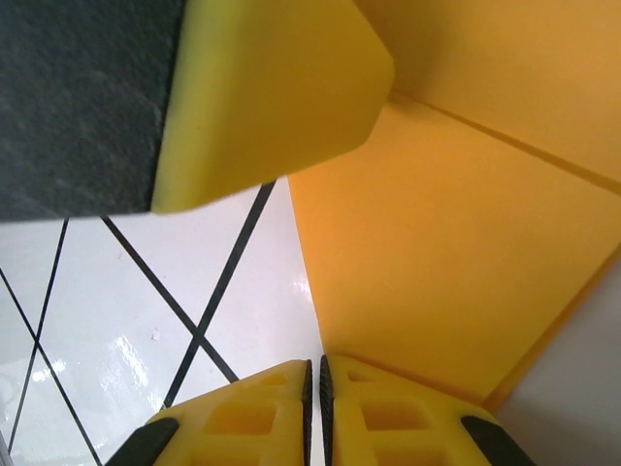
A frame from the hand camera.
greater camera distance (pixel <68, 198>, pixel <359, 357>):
pixel <359, 357>
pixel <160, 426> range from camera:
62 mm
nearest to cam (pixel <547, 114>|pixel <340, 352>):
pixel <547, 114>
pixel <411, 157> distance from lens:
80 mm
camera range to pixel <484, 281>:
72 mm
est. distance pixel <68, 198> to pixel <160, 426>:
40 mm
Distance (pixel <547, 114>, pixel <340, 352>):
65 mm
